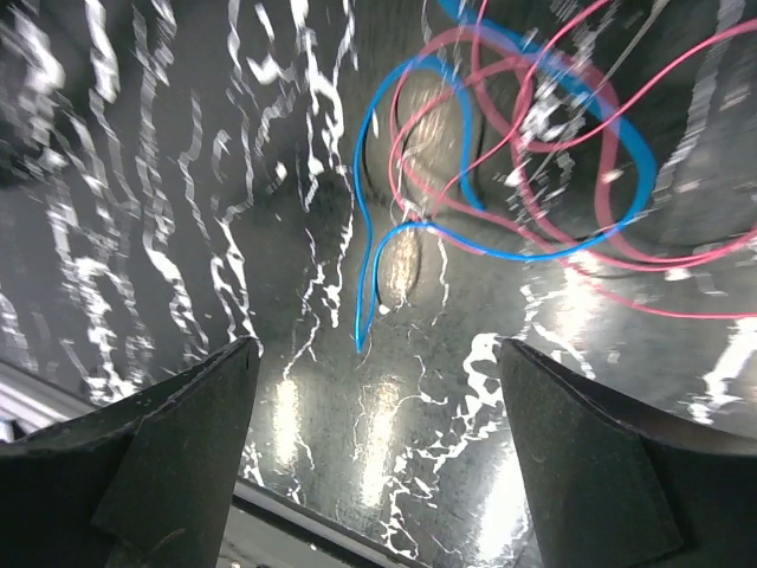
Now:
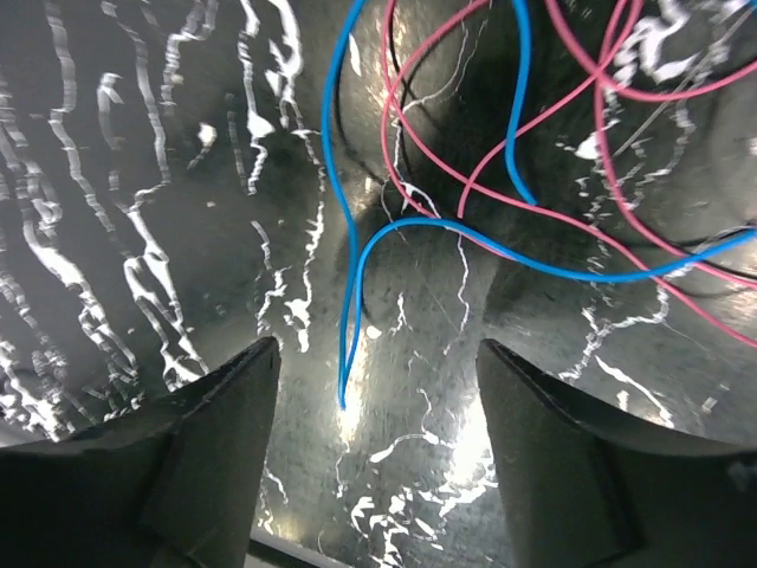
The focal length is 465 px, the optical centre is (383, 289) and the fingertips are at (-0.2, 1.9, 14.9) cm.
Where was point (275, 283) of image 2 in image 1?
[317, 273]
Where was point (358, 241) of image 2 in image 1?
[375, 242]
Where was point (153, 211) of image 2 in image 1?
[239, 224]
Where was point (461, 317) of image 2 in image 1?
[443, 295]
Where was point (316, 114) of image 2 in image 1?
[351, 160]
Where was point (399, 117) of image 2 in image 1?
[400, 160]
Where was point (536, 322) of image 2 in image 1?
[492, 297]
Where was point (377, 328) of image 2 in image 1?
[386, 306]
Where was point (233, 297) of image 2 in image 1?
[287, 285]
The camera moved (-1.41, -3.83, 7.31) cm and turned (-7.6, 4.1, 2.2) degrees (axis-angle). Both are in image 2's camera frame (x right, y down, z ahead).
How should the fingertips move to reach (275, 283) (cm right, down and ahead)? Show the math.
Same point in image 1: (317, 273)
Lens distortion: small
Corrected for the turn = (317, 273) rotated by (7.6, -4.1, -2.2) degrees = (280, 213)
Parallax in y = 213 − 283 = -70 px
Pixels from centre = 213 − 289 = -76 px
Depth = (focal length × move down − pixels from centre × move ahead) ÷ parallax = (465 × (-3.83) − (-76) × 7.31) ÷ (-70) = (-1780.95 − (-555.56)) ÷ (-70) = -1225.39 ÷ (-70) = 17.5 cm
Right of the camera = (x − centre x) × depth ÷ focal length = (275 − 383) × 17.5 ÷ 465 = -4.1 cm
Down from the camera = (y − centre y) × depth ÷ focal length = (283 − 289) × 17.5 ÷ 465 = -0.2 cm
From the fingertips = (right, down, depth) − fingertips = (-4.1, -0.2, 17.5) − (-0.2, 1.9, 14.9) = (-3.9, -2.1, 2.6) cm
Between the fingers? no
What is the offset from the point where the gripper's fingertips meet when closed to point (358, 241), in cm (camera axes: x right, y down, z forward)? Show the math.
Same point in image 1: (375, 242)
Lens distortion: small
Corrected for the turn = (375, 242) rotated by (7.6, -4.1, -2.2) degrees = (338, 179)
Parallax in y = 179 − 241 = -62 px
Pixels from centre = 179 − 289 = -110 px
Depth = (focal length × move down − pixels from centre × move ahead) ÷ parallax = (465 × (-3.83) − (-110) × 7.31) ÷ (-62) = (-1780.95 − (-804.1)) ÷ (-62) = -976.85 ÷ (-62) = 15.8 cm
Right of the camera = (x − centre x) × depth ÷ focal length = (358 − 383) × 15.8 ÷ 465 = -0.8 cm
Down from the camera = (y − centre y) × depth ÷ focal length = (241 − 289) × 15.8 ÷ 465 = -1.6 cm
From the fingertips = (right, down, depth) − fingertips = (-0.8, -1.6, 15.8) − (-0.2, 1.9, 14.9) = (-0.6, -3.5, 0.9) cm
Between the fingers? no
